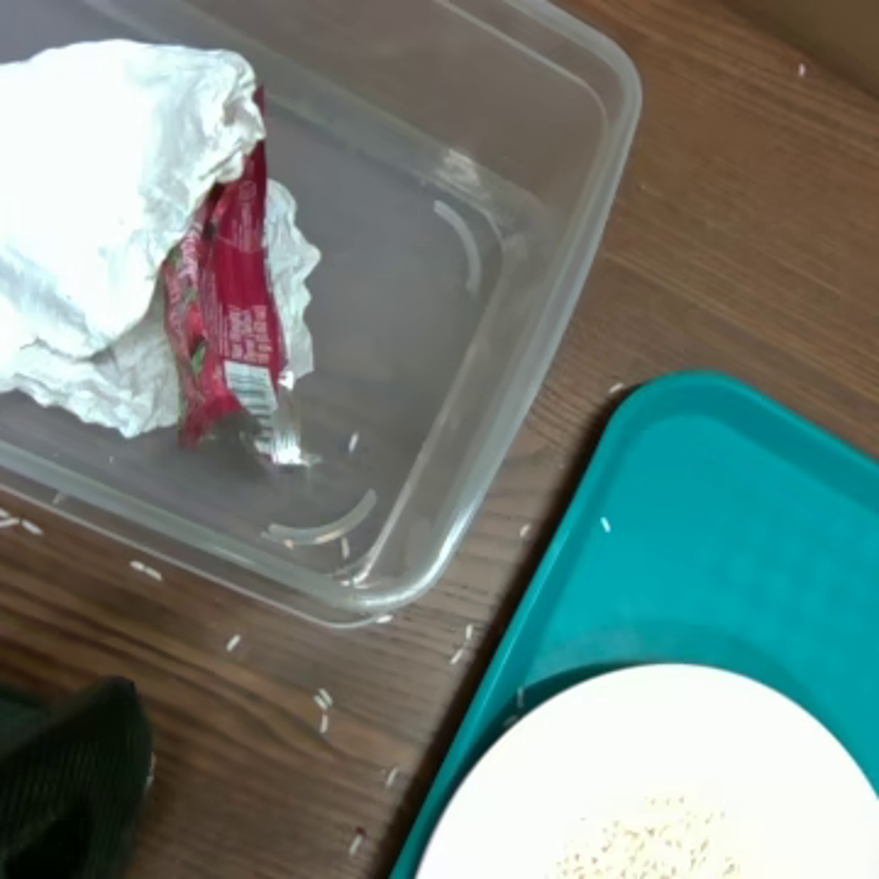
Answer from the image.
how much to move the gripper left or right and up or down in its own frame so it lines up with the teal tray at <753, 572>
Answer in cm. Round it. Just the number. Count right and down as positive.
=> +9, +12
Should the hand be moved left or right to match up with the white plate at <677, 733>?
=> right
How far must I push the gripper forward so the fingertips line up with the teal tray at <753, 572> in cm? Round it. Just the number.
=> 20
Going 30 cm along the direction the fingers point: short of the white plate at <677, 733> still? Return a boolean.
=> false
